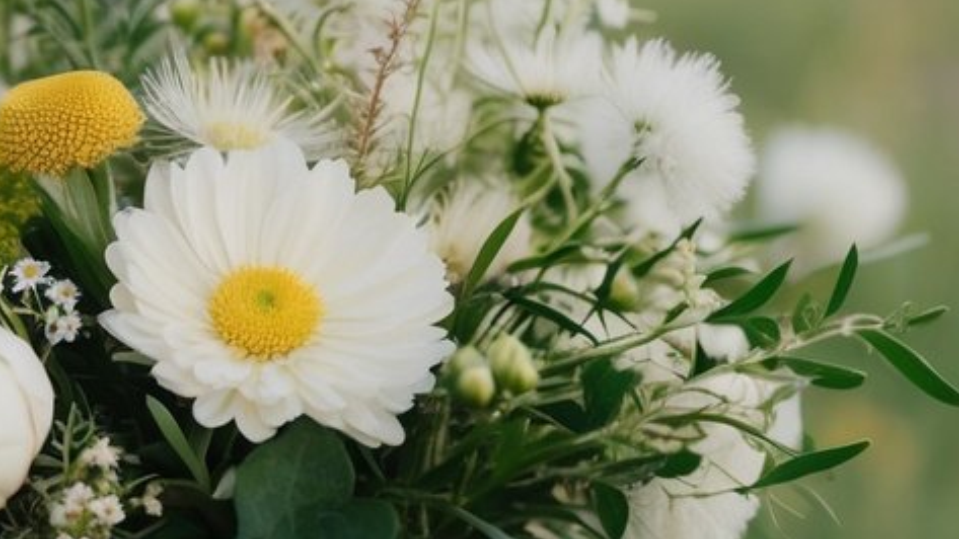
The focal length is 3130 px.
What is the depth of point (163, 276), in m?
0.726
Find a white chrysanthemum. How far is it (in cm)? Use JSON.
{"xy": [278, 294], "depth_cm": 72.4}
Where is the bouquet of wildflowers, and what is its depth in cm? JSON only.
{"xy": [209, 341], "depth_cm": 72.3}
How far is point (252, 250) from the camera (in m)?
0.732
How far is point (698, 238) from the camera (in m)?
0.797
